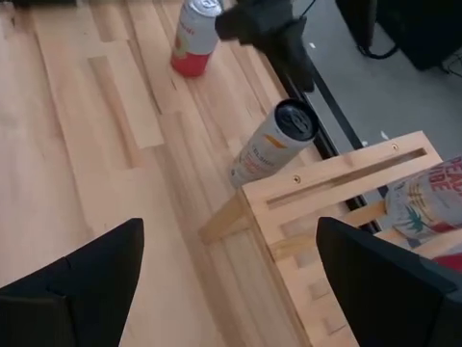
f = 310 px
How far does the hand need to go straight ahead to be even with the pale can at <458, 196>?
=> 12.0 cm
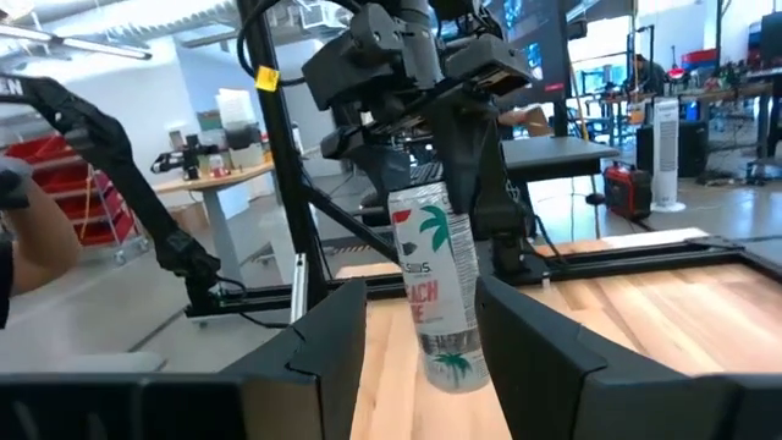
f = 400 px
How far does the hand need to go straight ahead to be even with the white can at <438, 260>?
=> 15.5 cm
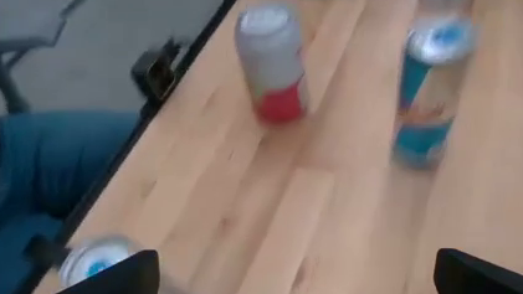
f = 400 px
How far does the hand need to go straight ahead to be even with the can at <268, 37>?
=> 29.8 cm
